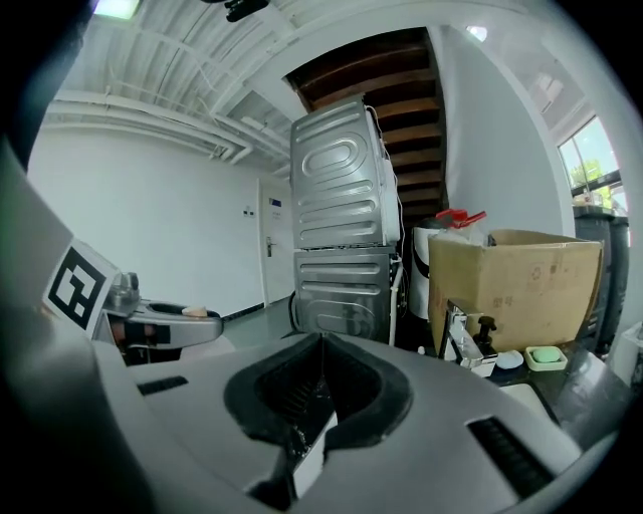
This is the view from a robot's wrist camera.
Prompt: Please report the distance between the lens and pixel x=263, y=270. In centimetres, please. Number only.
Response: 229.4

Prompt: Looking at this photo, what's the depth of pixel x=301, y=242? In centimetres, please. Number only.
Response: 80.0

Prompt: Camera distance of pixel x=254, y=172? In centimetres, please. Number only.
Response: 214.4

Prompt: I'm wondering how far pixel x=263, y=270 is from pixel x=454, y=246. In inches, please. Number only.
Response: 92.5

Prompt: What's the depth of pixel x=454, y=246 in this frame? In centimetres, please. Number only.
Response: 36.9

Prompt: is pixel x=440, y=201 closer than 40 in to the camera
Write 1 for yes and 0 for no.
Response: 0

